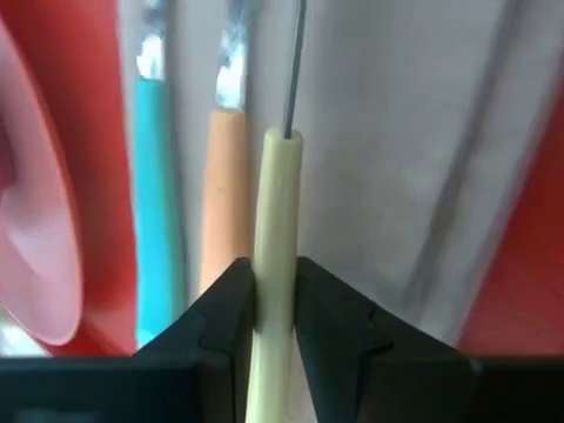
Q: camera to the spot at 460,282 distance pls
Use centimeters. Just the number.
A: 9.2
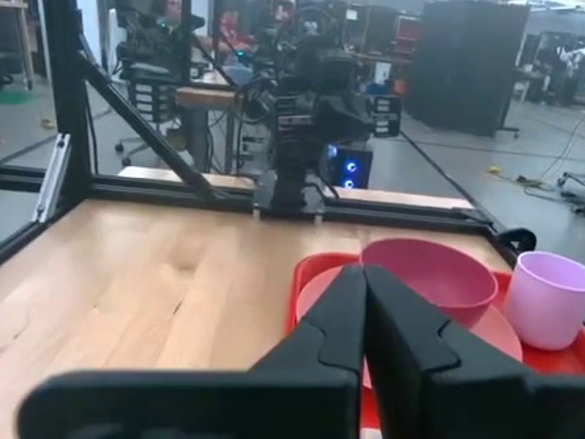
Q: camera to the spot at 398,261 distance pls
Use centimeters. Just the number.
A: 51.6
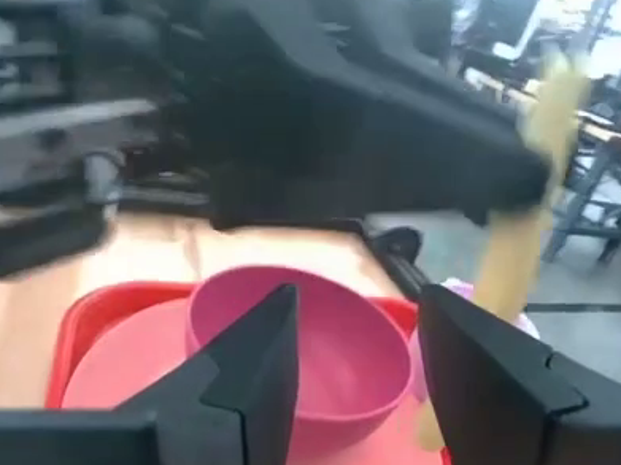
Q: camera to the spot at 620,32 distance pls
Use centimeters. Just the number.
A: 341.4
